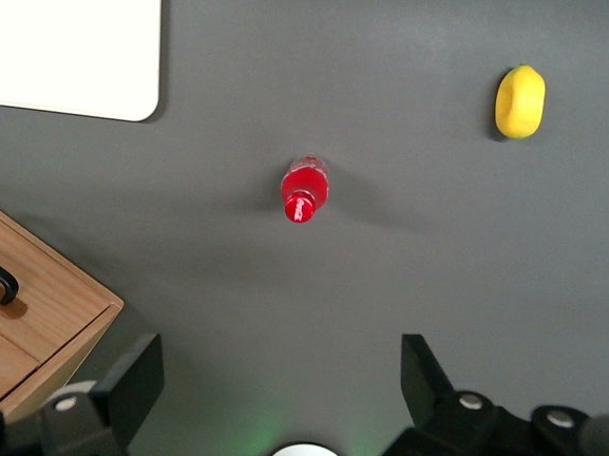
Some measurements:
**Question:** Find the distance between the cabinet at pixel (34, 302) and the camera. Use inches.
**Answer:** About 20.1 in

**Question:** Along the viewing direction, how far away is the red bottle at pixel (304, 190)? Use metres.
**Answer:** About 0.391 m

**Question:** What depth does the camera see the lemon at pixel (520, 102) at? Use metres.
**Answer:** About 0.468 m

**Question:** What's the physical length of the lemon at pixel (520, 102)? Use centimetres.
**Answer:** About 8.6 cm

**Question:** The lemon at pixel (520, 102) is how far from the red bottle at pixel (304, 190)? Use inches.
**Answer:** About 11.1 in

